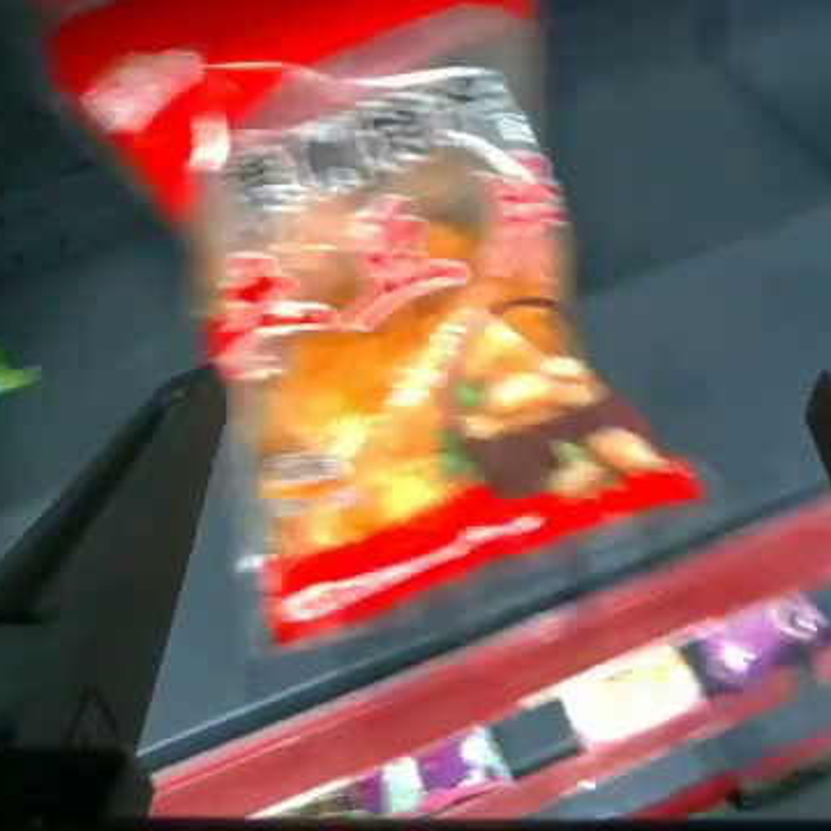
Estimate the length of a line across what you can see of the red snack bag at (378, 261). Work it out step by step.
Actual size ≈ 19.9 cm
Opposite edges: (309, 69), (486, 560)
Size in pixels = √((486 − 309)² + (560 − 69)²) = 522 px
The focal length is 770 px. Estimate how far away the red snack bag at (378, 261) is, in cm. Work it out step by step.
Distance = focal length × actual size ÷ size in pixels = 770 × 19.9 ÷ 522 = 29.4 cm
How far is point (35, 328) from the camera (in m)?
0.422
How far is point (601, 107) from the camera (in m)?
0.465
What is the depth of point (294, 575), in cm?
30.2
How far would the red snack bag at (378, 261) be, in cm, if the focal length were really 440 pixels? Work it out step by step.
Distance = focal length × actual size ÷ size in pixels = 440 × 19.9 ÷ 522 = 16.8 cm
